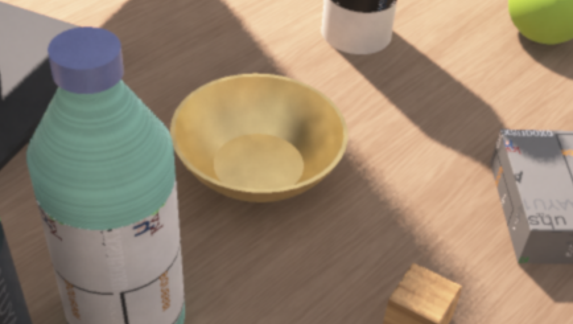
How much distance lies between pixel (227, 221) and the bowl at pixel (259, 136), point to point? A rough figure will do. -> 8 cm
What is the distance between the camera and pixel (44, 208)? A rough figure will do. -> 39 cm
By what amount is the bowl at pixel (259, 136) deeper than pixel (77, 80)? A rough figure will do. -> 25 cm
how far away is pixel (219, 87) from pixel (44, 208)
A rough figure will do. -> 23 cm
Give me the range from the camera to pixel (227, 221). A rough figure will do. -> 54 cm
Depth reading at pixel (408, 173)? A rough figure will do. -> 58 cm
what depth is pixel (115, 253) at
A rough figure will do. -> 39 cm
